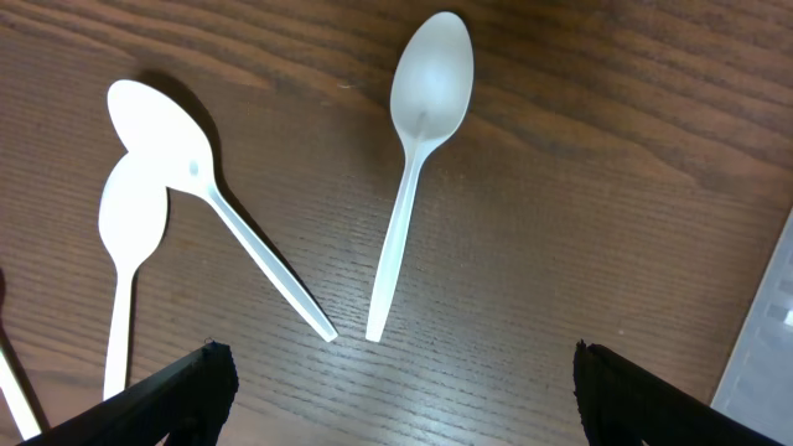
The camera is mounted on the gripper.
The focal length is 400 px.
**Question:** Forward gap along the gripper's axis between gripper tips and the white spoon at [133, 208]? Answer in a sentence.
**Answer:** In the pointing direction, the distance still to close between the jaws and the white spoon at [133, 208] is 13 cm.

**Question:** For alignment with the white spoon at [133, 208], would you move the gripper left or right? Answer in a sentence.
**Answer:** The white spoon at [133, 208] lies to the gripper's left.

